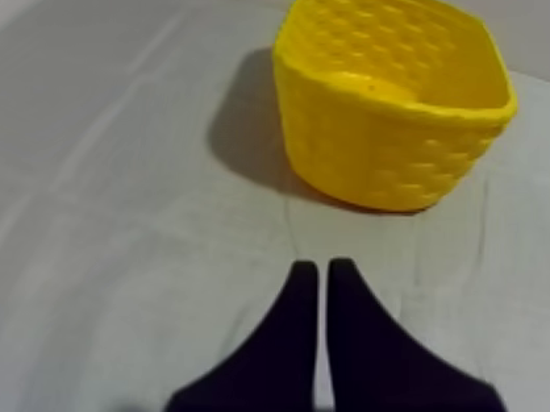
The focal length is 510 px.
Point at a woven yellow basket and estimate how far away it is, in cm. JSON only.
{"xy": [374, 65], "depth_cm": 56.0}
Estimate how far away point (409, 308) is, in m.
0.349
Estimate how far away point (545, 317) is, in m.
0.360
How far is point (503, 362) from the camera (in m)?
0.322
